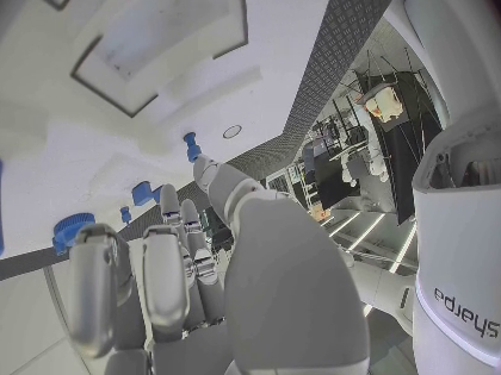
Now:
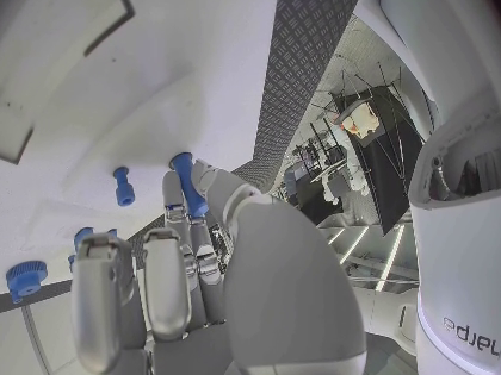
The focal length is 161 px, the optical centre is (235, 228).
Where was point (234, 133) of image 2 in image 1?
[272, 113]
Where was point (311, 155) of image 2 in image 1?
[332, 132]
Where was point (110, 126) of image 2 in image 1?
[192, 101]
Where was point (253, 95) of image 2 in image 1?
[292, 86]
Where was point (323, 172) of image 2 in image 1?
[343, 151]
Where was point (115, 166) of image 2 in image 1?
[185, 130]
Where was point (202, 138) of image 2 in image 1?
[249, 115]
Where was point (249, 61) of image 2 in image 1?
[294, 63]
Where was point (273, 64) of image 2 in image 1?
[310, 65]
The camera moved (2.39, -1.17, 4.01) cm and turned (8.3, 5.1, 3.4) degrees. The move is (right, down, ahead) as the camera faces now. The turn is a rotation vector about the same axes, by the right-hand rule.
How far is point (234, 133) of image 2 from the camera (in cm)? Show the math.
In image 1: (272, 113)
Lens distortion: too large to triangulate
Depth ≈ 15.2 cm
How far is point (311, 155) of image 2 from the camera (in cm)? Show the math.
In image 1: (332, 132)
Lens distortion: too large to triangulate
Depth ≈ 211.9 cm
